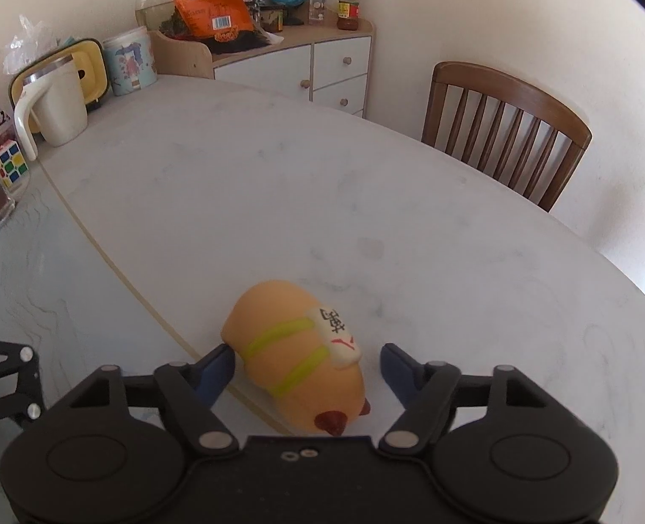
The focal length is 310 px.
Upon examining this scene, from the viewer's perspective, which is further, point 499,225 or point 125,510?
point 499,225

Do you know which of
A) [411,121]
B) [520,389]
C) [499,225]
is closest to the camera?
[520,389]

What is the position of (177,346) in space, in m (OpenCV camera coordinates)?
(-0.084, 0.048, 0.164)

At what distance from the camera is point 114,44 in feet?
1.22

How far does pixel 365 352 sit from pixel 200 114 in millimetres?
360

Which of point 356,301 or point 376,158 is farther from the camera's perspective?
point 376,158

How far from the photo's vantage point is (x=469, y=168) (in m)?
0.30

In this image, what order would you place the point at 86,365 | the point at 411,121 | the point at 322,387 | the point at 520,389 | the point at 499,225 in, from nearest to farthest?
the point at 520,389 < the point at 322,387 < the point at 86,365 < the point at 499,225 < the point at 411,121

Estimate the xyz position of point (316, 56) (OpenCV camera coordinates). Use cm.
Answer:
(-1.0, -50.8, 66.1)

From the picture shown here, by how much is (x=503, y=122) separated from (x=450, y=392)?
88.8 centimetres

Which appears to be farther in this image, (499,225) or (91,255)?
(499,225)

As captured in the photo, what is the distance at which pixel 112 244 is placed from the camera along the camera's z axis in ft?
0.69

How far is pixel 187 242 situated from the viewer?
0.706 ft

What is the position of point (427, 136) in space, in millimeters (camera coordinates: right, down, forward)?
(290, -346, 790)

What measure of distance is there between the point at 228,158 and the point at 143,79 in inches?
15.29

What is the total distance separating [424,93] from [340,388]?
38.04 inches

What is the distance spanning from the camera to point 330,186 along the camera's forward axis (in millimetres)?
263

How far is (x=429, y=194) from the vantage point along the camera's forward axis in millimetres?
264

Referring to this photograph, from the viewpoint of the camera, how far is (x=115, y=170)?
10.99 inches

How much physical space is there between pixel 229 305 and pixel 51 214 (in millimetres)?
243

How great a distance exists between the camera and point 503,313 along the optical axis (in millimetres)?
189

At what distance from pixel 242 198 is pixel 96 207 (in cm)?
14.8

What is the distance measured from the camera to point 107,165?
0.943ft
